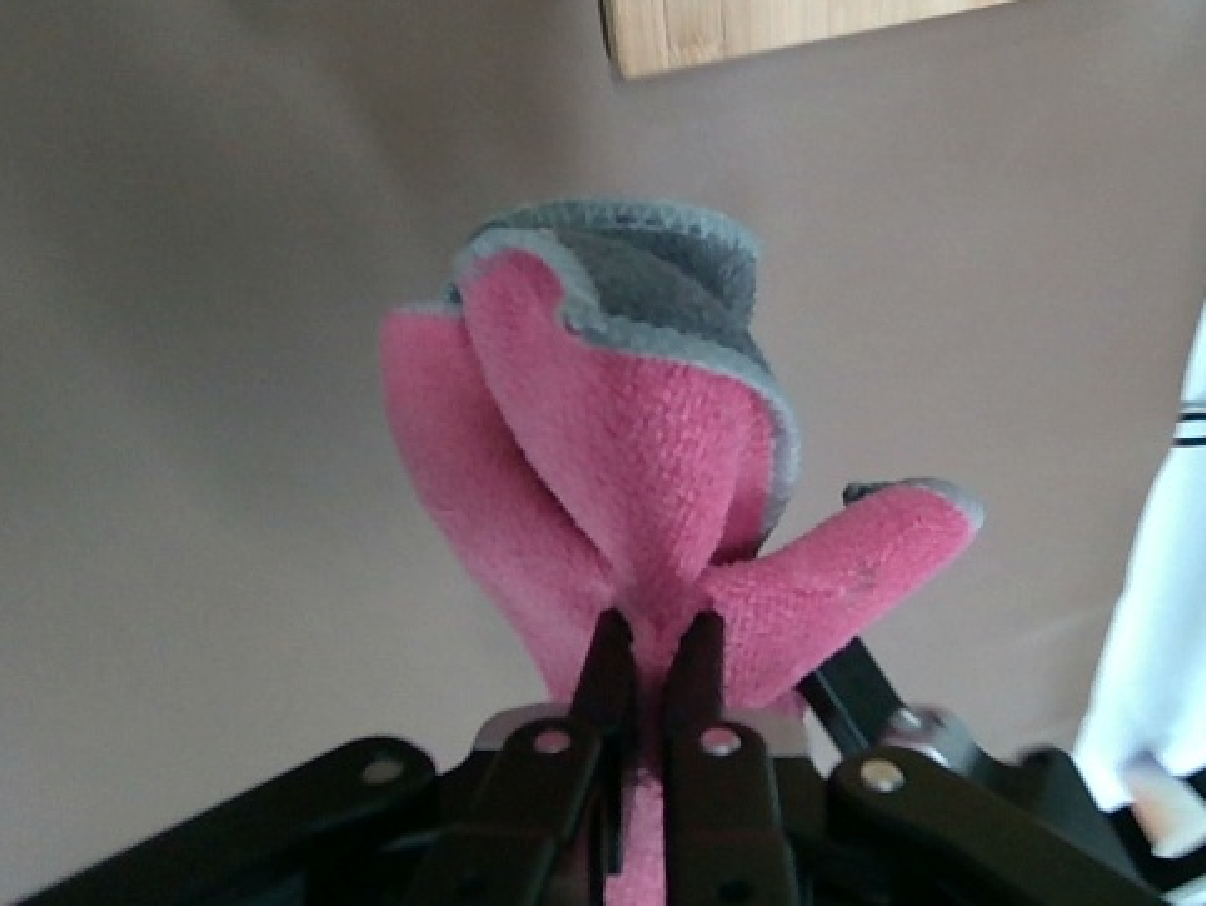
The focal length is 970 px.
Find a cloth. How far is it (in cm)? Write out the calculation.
Position in the image: (594, 426)
Edges: (467, 249), (816, 661)
Size in the image = sqrt((816 - 467)**2 + (661 - 249)**2) = 540 px
Actual size ~ 9.0 cm
Depth = focal length * actual size / size in the image = 970 * 9.0 / 540 = 16.2 cm
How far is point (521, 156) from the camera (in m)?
0.383
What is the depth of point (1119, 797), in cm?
109.9
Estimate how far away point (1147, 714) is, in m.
1.013
